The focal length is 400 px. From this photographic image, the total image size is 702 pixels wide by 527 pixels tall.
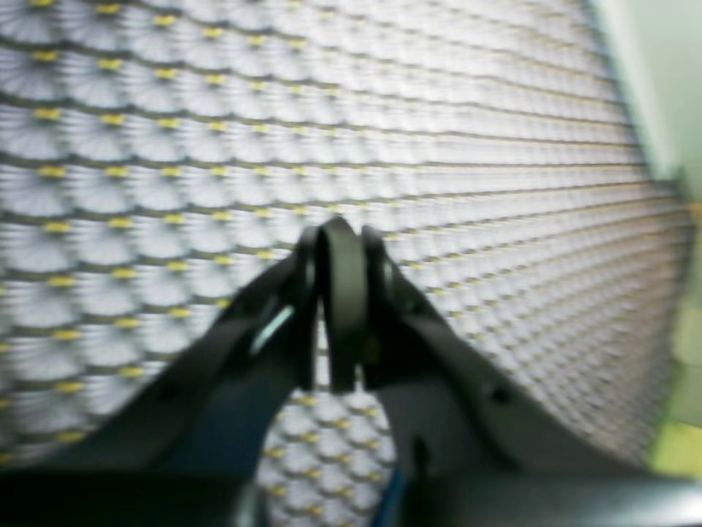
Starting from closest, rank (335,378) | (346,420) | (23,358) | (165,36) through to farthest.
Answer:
(335,378)
(23,358)
(165,36)
(346,420)

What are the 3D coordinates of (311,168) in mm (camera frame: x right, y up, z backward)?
(-28, 65, -275)

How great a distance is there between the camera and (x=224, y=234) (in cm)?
24.0

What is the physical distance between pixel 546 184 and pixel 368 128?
0.251 m

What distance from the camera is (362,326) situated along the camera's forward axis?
9.7cm

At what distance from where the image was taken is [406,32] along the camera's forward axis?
1.068 ft

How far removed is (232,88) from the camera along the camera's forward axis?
9.51 inches

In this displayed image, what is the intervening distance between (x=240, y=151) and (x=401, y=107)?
0.145 meters

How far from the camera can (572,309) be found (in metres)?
0.484

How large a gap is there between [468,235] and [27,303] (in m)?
0.328

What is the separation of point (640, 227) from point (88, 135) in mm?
689

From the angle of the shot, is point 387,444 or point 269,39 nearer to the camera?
point 269,39

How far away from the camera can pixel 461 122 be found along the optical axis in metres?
0.366

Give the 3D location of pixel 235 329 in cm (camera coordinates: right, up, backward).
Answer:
(-2.3, -1.3, -7.9)

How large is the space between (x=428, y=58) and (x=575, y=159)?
0.257 metres

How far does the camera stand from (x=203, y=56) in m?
0.231

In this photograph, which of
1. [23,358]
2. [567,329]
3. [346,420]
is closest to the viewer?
[23,358]

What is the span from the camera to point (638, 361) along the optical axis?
605 millimetres

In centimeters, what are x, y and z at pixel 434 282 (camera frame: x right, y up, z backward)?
(7.2, -1.7, -34.6)

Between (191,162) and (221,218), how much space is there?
0.036 metres

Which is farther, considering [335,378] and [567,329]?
[567,329]

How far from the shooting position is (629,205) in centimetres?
57.8

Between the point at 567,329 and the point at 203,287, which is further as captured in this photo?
the point at 567,329
